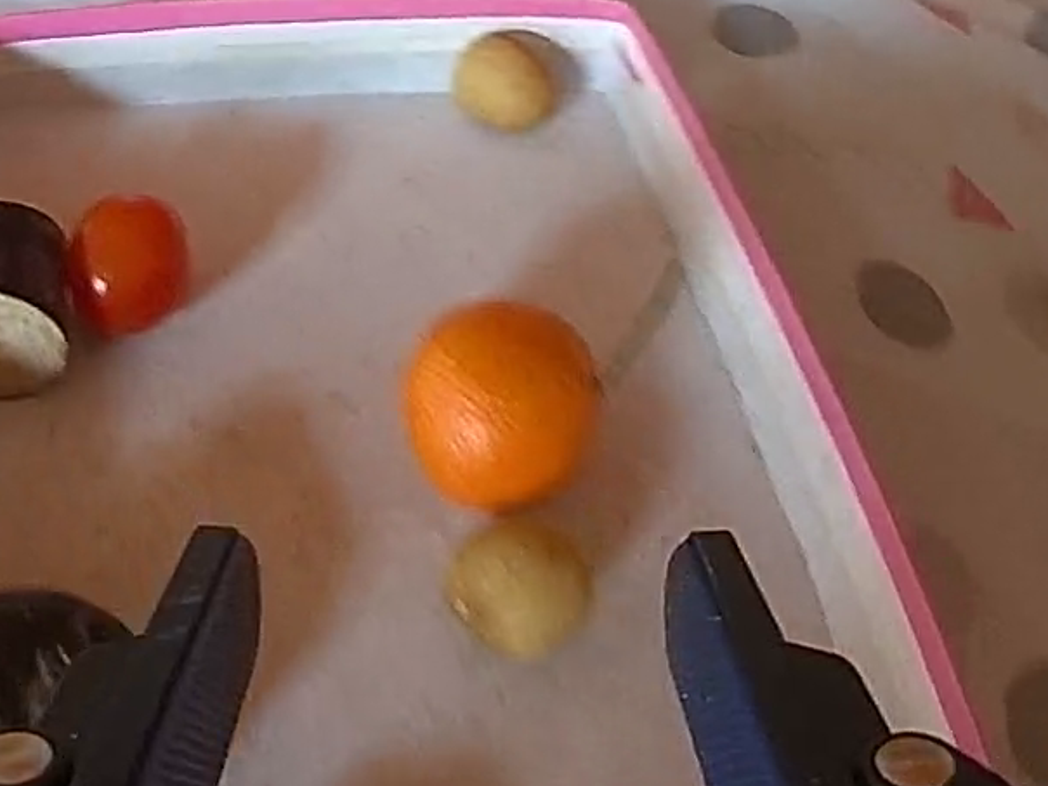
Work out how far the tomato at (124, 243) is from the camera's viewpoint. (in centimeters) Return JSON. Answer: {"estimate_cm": 21.1}
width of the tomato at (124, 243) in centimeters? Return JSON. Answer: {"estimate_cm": 2.5}
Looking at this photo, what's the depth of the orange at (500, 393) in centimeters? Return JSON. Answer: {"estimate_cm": 18.7}
